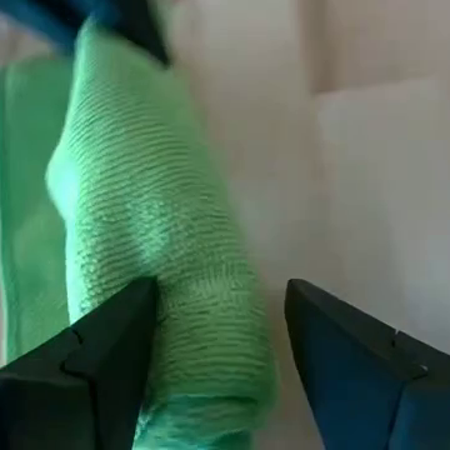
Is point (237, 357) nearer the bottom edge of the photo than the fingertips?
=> yes
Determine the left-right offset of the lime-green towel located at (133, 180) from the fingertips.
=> 0.027 metres left
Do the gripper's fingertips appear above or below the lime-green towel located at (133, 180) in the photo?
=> below
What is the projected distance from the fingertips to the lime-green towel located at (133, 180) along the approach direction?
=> 0.016 metres
